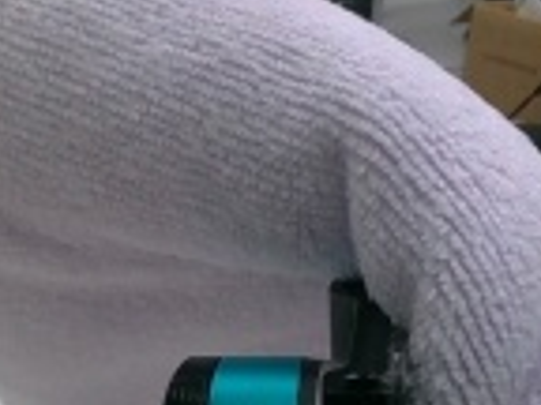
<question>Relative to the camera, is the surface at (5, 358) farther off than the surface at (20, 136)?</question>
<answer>yes</answer>
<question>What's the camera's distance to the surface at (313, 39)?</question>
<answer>approximately 9.4 cm</answer>
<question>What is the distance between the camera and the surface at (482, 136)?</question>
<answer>approximately 8.9 cm</answer>
